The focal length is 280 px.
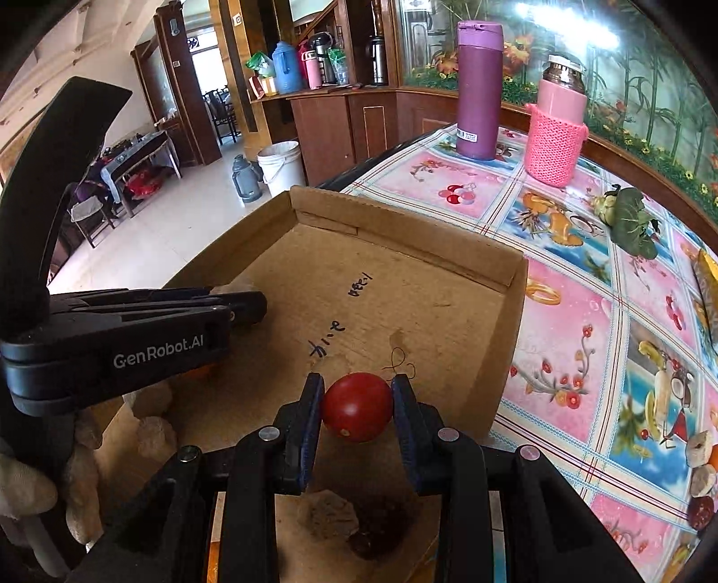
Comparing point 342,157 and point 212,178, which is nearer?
point 342,157

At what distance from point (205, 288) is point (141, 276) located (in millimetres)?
1970

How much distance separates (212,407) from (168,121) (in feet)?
13.89

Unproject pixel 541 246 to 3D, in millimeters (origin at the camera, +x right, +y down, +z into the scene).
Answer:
(169, -57, 203)

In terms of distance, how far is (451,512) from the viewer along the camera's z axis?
4.5 cm

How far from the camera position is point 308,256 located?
215 millimetres

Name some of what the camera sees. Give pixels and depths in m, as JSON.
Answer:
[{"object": "dark red fruit", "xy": [382, 529], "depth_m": 0.096}, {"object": "shallow cardboard box", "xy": [404, 238], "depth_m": 0.197}, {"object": "patterned tablecloth", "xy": [584, 359], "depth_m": 0.136}, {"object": "purple flask", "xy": [478, 90], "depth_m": 0.248}, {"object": "small red tomato", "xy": [357, 406], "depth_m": 0.101}, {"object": "knitted sleeve", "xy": [557, 135], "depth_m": 0.218}]

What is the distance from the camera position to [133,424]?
0.396 ft

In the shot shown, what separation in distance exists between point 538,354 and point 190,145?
392.0cm

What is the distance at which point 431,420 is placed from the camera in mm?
84

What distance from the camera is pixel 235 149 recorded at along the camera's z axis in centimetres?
299.0

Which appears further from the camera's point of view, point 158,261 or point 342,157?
point 158,261

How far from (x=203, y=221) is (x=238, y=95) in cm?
103.6

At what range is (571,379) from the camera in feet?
0.43

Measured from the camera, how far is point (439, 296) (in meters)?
0.18

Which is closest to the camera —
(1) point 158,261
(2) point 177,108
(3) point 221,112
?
(1) point 158,261

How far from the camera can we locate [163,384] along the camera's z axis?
13.4 cm

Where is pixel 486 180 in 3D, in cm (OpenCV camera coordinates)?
(16.1, -15.8, 28.2)
